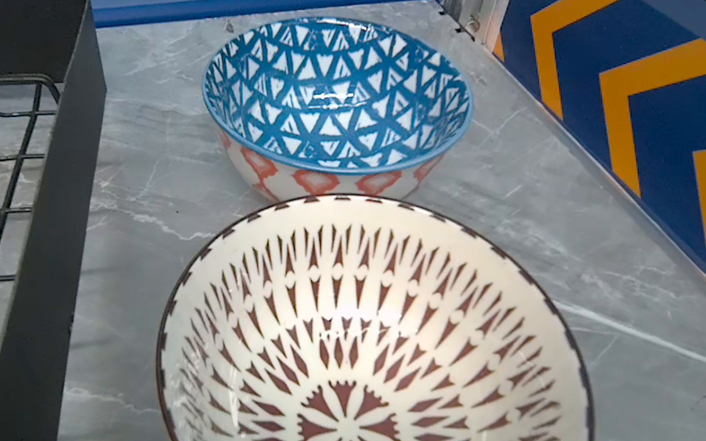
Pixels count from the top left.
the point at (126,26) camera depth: 37.9 centimetres
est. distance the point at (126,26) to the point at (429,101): 23.8 centimetres
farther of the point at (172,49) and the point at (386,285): The point at (172,49)
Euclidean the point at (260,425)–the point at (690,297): 19.9 centimetres
